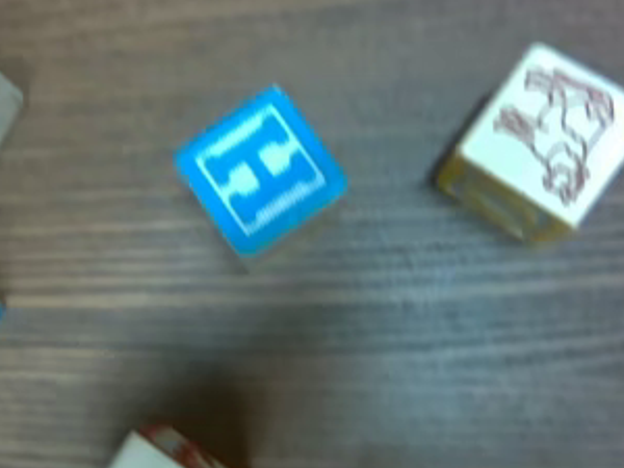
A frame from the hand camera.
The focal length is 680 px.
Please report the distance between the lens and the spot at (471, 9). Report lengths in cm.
20.0 cm
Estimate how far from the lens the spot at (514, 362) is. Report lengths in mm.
183 mm
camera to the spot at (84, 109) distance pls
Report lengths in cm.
19.6 cm
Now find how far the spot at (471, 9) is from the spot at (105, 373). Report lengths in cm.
14.3 cm
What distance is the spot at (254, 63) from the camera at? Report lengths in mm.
197 mm
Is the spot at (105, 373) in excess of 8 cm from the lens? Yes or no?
yes
